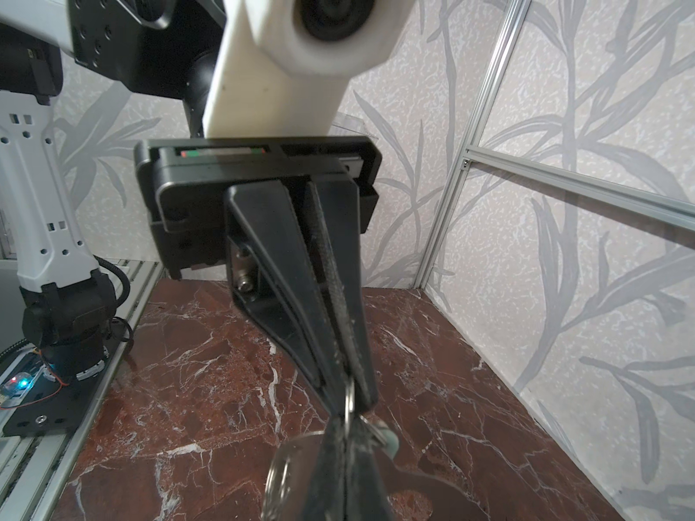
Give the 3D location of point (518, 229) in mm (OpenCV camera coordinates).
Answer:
(378, -64, 659)

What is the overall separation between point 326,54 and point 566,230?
0.651m

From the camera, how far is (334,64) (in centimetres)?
7.4

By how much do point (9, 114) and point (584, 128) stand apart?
0.816m

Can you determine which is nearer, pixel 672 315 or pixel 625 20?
pixel 672 315

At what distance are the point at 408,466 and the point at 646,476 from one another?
0.356m

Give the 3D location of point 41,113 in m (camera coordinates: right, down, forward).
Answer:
(-0.320, -0.145, 0.301)

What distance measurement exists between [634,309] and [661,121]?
27.0cm

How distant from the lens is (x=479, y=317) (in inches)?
29.31

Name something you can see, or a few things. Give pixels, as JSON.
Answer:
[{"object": "small pale oblong tag", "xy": [390, 444]}]

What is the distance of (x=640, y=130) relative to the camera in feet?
1.560

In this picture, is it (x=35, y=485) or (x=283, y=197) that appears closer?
(x=283, y=197)

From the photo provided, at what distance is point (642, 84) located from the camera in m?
0.478

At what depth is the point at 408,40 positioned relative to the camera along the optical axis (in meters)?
0.655

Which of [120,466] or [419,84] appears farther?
[419,84]

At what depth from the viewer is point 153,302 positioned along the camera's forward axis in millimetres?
582

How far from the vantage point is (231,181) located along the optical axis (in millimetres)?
100

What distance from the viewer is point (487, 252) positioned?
0.732 m
